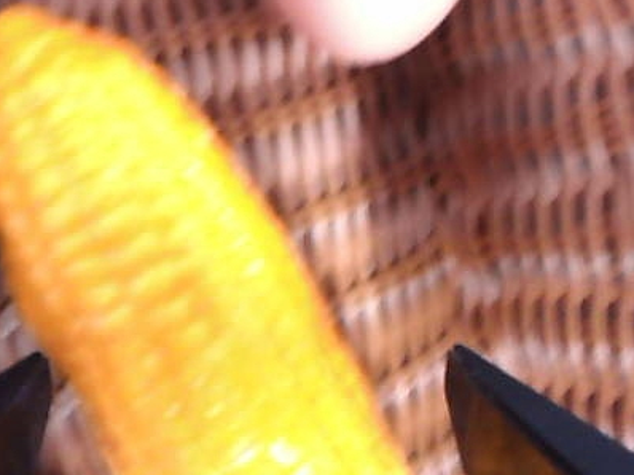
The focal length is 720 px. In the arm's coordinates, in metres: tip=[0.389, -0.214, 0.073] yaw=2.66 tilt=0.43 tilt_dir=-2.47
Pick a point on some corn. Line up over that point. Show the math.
Corn: at (193, 340)
Spot straight below the gripper: (256, 369)
Error right in the image ≈ -0.012 m
Error up in the image ≈ 0.007 m
Image right, in the arm's axes = (cos(yaw), sin(yaw)) = (cos(2.66), sin(2.66)) = (-0.886, 0.463)
Image up, in the arm's axes = (-sin(yaw), cos(yaw)) = (-0.463, -0.886)
Move = error right * image right + error up * image up = -0.012 * (-0.886, 0.463) + 0.007 * (-0.463, -0.886) = (0.007, -0.012) m
New position = tip + move = (0.389, -0.214) + (0.007, -0.012) = (0.396, -0.226) m
Length of the move = sqrt(0.007^2 + (-0.012)^2) = 0.014 m
Lined up before moving (within 0.02 m)? 0.014 < 0.02, so yes
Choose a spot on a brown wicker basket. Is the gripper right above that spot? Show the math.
Brown wicker basket: at (558, 227)
Spot straight below the gripper: (256, 369)
Error right in the image ≈ 0.063 m
Error up in the image ≈ 0.024 m
Image right, in the arm's axes = (cos(yaw), sin(yaw)) = (cos(2.66), sin(2.66)) = (-0.886, 0.463)
Image up, in the arm's axes = (-sin(yaw), cos(yaw)) = (-0.463, -0.886)
Move = error right * image right + error up * image up = 0.063 * (-0.886, 0.463) + 0.024 * (-0.463, -0.886) = (-0.067, 0.008) m
New position = tip + move = (0.389, -0.214) + (-0.067, 0.008) = (0.322, -0.206) m
Length of the move = sqrt((-0.067)^2 + 0.008^2) = 0.067 m
Lined up (within 0.02 m)? 0.067 >= 0.02, so no
